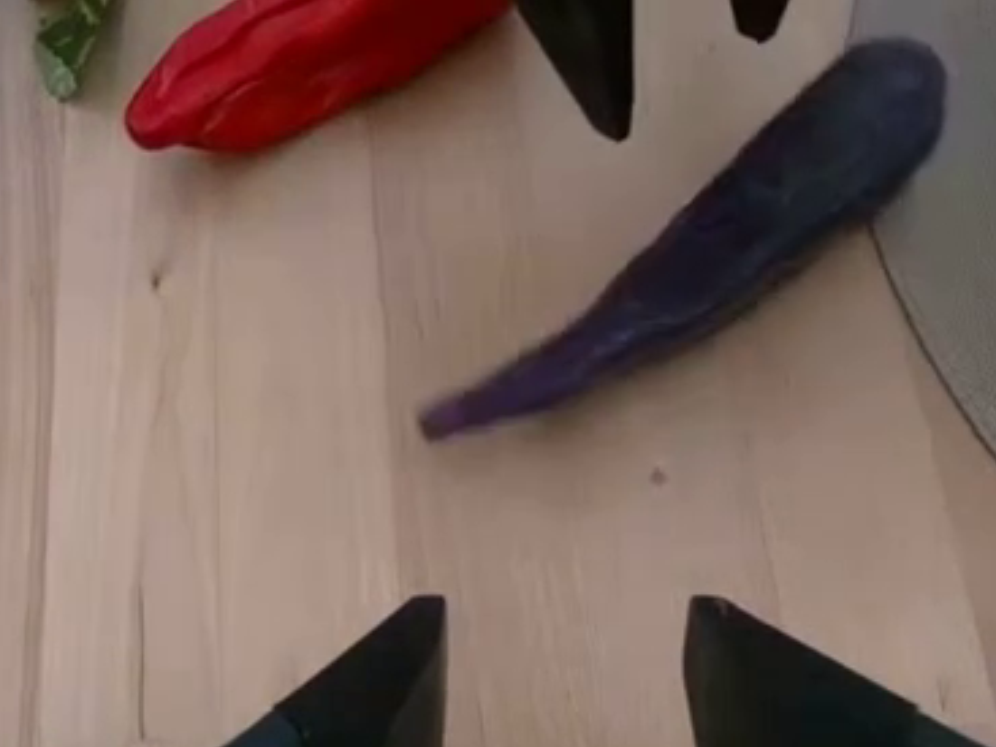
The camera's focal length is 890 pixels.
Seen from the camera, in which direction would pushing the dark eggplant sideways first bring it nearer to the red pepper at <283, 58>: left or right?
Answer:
left
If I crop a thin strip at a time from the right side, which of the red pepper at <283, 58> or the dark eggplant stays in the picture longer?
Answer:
the red pepper
